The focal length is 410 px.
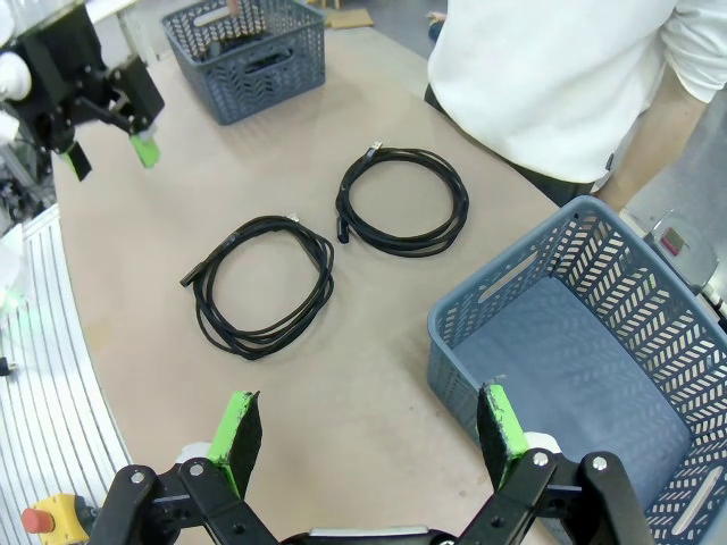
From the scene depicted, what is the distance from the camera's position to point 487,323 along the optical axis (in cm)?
42.2

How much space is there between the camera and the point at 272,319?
0.436 metres

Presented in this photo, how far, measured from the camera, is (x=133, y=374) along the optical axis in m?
0.407

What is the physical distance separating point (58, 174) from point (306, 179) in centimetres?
48.9

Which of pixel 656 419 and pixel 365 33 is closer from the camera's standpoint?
pixel 656 419

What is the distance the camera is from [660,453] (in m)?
0.333

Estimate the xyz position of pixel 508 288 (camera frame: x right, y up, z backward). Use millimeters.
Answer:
(140, -8, -383)

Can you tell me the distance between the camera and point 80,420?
20.14 inches

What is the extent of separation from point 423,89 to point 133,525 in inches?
97.83

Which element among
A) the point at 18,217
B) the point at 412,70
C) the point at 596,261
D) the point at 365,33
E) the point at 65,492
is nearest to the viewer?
the point at 596,261

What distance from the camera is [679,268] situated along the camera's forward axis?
0.985 metres

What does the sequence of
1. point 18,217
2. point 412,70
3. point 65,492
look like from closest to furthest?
point 65,492 → point 18,217 → point 412,70

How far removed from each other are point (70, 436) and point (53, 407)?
68 millimetres

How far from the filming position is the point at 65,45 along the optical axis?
0.212 metres

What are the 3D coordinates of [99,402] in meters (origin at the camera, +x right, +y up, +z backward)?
(-0.410, -0.188, -0.526)

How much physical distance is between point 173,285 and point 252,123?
0.982ft

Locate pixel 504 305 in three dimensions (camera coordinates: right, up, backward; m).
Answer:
(0.150, -0.027, -0.421)

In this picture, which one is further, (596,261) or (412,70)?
(412,70)

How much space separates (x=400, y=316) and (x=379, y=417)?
0.360 feet

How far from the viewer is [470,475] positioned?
348 mm

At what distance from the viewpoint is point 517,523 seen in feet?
0.232

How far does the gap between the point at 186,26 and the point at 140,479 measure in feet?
2.809

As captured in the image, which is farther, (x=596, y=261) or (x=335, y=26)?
(x=335, y=26)
